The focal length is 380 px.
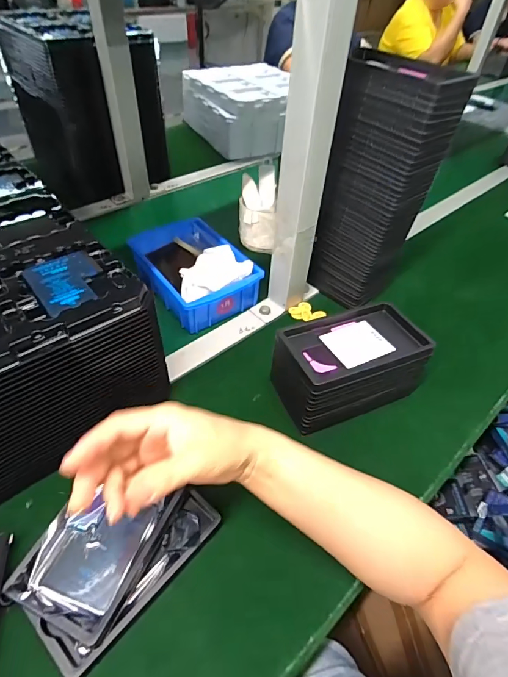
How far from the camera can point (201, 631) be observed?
31.5 centimetres

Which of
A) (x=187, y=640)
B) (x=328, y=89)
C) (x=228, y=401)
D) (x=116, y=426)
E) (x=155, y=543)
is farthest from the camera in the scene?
(x=228, y=401)

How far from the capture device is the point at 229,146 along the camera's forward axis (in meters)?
0.964

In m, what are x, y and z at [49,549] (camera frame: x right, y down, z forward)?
(-0.177, 0.184, 0.333)

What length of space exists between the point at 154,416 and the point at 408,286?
48.8 centimetres

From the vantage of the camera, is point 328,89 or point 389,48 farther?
point 389,48

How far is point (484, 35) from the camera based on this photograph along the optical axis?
62.20 inches

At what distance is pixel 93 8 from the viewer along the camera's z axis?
0.606m

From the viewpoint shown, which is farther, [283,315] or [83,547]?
[283,315]

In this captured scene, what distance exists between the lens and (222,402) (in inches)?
18.68

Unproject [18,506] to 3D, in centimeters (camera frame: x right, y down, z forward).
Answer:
(-23.3, 16.6, 37.9)

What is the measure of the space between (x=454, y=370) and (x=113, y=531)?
464 mm

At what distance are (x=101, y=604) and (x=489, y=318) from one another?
60.3 centimetres

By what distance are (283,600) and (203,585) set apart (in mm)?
70

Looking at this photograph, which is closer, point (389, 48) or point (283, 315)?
point (283, 315)

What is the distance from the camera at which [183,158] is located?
1.036m

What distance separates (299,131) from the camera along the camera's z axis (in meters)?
0.420

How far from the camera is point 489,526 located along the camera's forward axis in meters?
0.632

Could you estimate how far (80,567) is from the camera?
327 millimetres

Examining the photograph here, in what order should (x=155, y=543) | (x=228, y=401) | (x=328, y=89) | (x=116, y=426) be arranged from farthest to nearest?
(x=228, y=401) → (x=328, y=89) → (x=155, y=543) → (x=116, y=426)

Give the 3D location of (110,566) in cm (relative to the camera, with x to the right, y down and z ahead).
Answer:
(-12.3, 19.7, 33.1)

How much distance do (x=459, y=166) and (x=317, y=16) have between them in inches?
59.69

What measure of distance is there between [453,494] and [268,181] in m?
0.609
